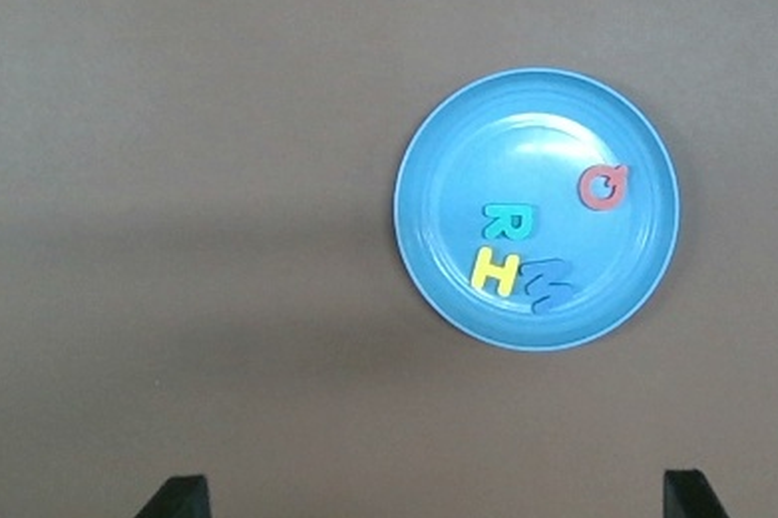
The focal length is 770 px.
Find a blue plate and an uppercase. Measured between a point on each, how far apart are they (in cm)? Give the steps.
Blue plate: pixel (446, 150), depth ≈ 54.6 cm
Uppercase: pixel (498, 271), depth ≈ 55.4 cm
Difference in the image plane ≈ 9.4 cm
Depth difference = 55.4 − 54.6 = 0.8 cm
Straight-line distance = √(difference in the image plane² + depth difference²) = √(9.4² + 0.8²) = 9.4 cm
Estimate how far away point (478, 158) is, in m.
0.549
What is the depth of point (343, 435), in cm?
57.8
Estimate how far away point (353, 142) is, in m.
0.559
